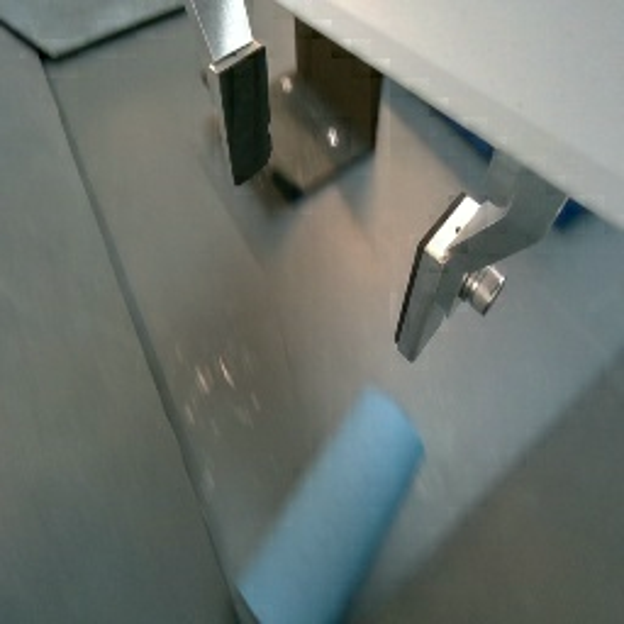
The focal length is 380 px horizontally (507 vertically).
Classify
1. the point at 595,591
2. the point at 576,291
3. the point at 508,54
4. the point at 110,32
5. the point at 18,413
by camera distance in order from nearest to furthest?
the point at 508,54 < the point at 595,591 < the point at 18,413 < the point at 576,291 < the point at 110,32

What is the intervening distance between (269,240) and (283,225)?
1.6 centimetres

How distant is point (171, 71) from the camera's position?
1.321 feet

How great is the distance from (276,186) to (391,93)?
0.483ft

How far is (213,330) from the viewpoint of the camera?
260 millimetres

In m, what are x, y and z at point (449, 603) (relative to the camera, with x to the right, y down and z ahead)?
(0.062, 0.094, 0.162)

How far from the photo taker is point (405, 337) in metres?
0.130

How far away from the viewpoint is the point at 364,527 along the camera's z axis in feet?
0.587

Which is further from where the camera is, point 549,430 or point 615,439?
point 549,430

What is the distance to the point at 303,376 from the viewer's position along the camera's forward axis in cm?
24.3

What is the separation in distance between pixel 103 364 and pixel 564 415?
268 mm

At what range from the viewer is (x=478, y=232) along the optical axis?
96mm

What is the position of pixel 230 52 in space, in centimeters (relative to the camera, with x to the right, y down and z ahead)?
(-2.9, -7.6, 14.7)

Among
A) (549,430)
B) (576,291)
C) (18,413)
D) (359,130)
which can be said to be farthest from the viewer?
(359,130)

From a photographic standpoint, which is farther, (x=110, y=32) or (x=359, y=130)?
(x=110, y=32)

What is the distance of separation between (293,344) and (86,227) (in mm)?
169

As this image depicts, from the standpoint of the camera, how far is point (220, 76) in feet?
0.483

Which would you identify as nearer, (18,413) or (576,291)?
(18,413)

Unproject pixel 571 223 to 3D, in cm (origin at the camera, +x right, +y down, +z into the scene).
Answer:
(20.7, -5.2, 29.3)

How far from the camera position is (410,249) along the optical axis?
0.286 meters

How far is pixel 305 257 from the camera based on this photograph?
286mm

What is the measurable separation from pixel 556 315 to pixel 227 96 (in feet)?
0.780

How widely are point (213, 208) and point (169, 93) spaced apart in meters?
0.141
